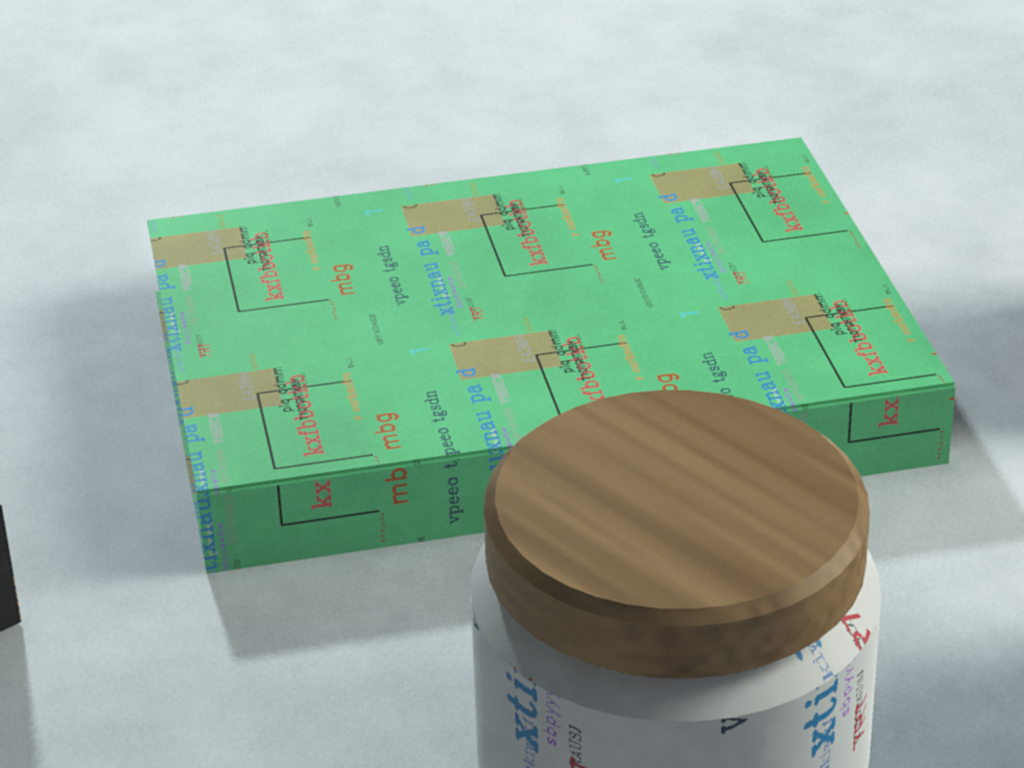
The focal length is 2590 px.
Work out how far the book at (512,325) is from the camera's viewpoint.
662 millimetres
I want to know how far the point at (379,460) is from the camera.
615 millimetres
is the point at (326,277) more distant from the lens than the jar at (674,592)
True or false?
True
